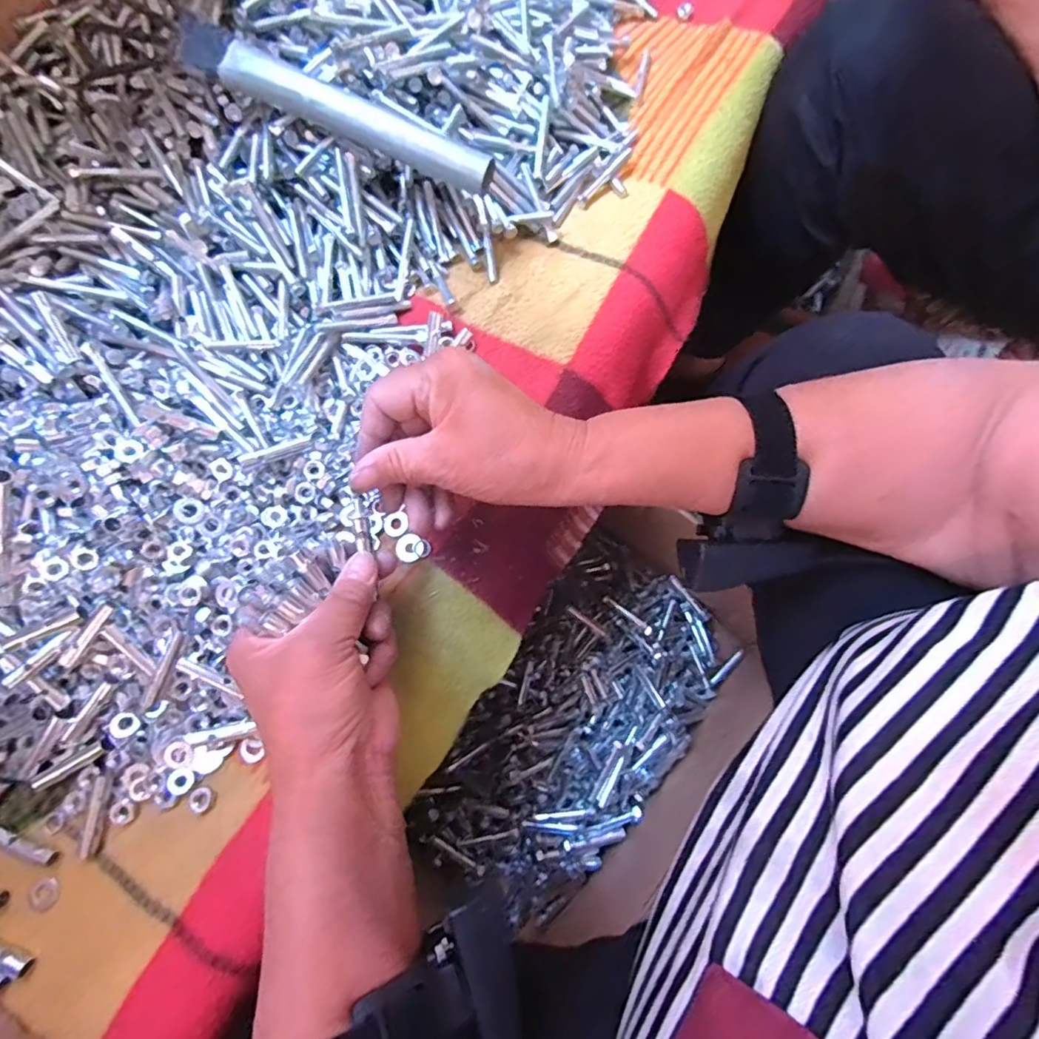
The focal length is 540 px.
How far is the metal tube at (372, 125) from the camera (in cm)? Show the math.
Opposite edges: (223, 59), (488, 182)
Real size ~ 19.2 cm
Size in the image = sqrt((488 - 223)**2 + (182 - 59)**2) = 292 px
Depth = focal length * real size / size in the image = 540 * 19.2 / 292 = 35.5 cm
